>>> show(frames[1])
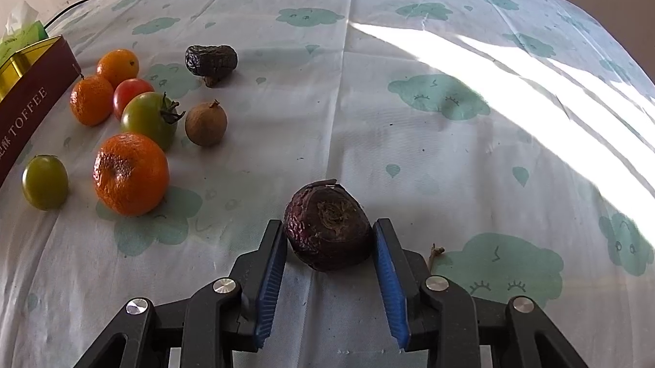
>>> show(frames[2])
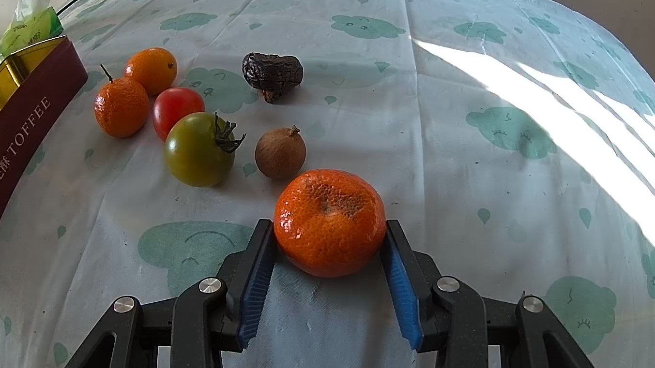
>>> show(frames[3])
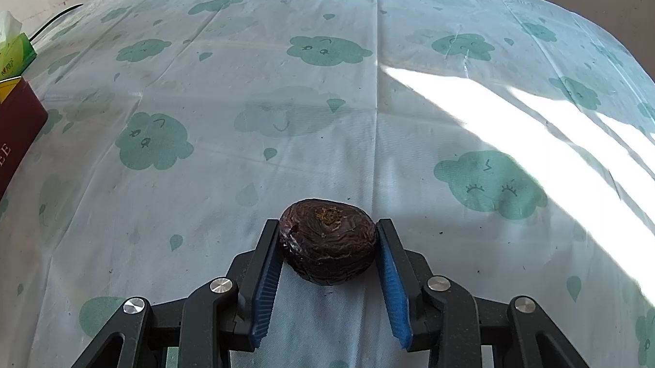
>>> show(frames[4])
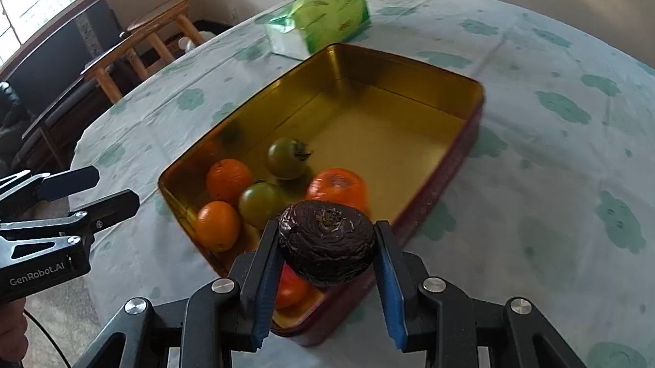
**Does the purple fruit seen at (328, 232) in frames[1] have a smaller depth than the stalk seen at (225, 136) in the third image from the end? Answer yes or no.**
yes

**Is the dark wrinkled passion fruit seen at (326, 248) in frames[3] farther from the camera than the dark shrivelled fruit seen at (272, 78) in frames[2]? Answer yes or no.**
no

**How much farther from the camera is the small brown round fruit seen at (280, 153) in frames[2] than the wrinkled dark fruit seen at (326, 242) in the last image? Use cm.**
3.3 cm

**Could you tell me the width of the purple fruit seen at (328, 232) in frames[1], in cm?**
approx. 3.1 cm

